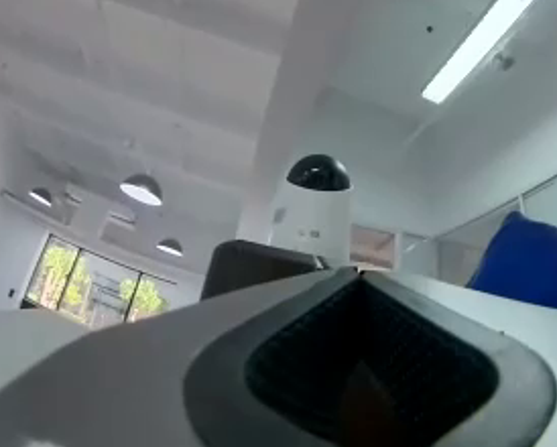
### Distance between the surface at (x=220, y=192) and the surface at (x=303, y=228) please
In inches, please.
around 199.2 in

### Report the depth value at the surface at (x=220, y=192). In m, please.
around 5.208 m

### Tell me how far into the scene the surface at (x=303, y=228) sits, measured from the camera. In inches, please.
around 10.5 in

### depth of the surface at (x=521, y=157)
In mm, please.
around 2087 mm

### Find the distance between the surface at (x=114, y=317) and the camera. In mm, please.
around 6129 mm

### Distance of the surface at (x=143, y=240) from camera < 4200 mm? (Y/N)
N

